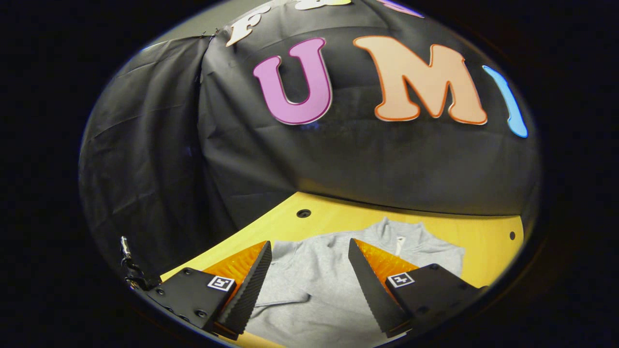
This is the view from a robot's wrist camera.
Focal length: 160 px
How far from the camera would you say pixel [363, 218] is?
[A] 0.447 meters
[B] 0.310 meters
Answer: A
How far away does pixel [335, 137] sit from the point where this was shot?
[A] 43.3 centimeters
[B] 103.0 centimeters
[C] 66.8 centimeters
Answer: A
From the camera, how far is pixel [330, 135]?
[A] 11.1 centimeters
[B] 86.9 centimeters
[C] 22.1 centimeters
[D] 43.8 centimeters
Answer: D
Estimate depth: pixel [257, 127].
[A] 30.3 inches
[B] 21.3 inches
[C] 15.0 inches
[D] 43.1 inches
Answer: B
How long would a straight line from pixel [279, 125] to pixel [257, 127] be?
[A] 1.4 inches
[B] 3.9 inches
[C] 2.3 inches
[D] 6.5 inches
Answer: B
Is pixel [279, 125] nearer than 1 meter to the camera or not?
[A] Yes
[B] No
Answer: A
